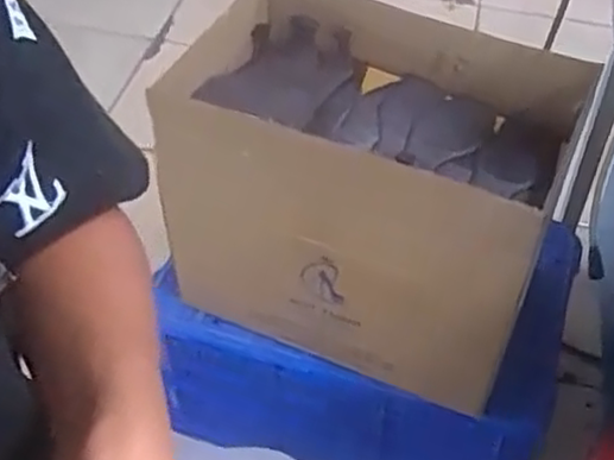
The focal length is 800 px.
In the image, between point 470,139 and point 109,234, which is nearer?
point 109,234

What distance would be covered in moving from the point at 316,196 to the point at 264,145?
0.257 ft

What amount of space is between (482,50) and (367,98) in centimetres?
15.3

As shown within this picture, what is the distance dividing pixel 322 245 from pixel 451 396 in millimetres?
278

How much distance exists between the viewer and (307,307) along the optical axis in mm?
1011

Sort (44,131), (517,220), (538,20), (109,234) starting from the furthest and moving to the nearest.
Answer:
(538,20)
(517,220)
(109,234)
(44,131)

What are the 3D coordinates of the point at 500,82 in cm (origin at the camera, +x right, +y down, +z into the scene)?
(24.0, -18.3, 98.7)

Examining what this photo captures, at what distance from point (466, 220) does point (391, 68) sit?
0.31m

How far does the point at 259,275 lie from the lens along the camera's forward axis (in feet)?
3.32

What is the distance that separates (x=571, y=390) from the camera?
4.428 ft

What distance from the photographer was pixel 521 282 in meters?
0.82

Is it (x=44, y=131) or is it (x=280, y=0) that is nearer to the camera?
(x=44, y=131)

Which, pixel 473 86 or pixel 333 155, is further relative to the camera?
pixel 473 86

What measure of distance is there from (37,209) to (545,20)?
2.09 metres

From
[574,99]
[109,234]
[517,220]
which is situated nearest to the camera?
[109,234]

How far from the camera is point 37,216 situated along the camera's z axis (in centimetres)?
37.3

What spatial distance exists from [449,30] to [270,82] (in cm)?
23.1

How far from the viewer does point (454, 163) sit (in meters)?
0.96

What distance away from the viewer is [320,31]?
1.04 metres

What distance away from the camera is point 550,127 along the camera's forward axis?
97.0cm

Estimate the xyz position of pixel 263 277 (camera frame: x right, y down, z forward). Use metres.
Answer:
(-0.054, 0.059, 1.009)

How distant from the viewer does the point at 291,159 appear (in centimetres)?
86.0

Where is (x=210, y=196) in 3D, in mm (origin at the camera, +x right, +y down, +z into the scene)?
(-111, -39, 953)
